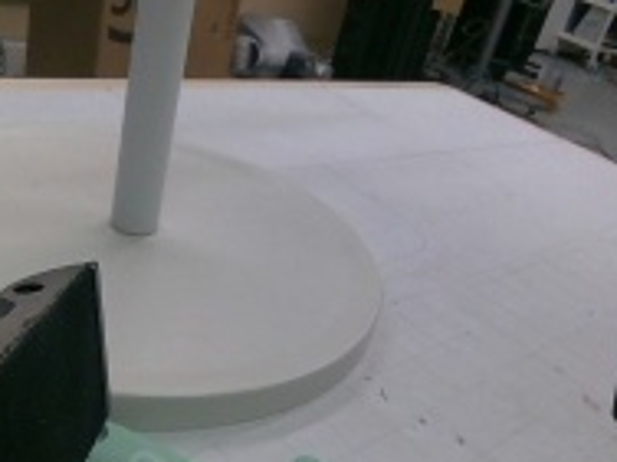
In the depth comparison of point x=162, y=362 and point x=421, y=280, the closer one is point x=162, y=362.
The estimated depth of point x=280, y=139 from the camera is 46 cm.
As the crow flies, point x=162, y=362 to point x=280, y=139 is 27 cm.
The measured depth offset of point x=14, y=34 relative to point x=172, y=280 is 218 cm.
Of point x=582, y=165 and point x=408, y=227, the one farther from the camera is point x=582, y=165.
